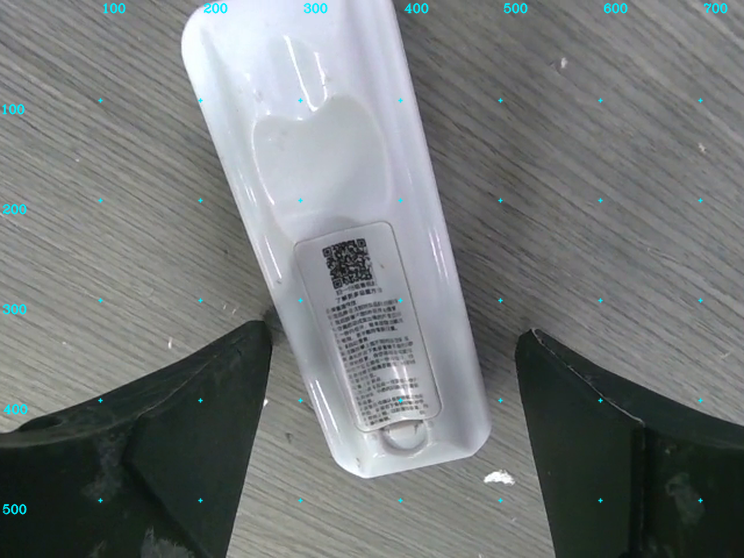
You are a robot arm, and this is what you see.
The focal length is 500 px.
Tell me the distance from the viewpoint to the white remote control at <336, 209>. 12.0 cm
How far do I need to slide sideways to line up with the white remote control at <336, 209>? left 1.2 cm
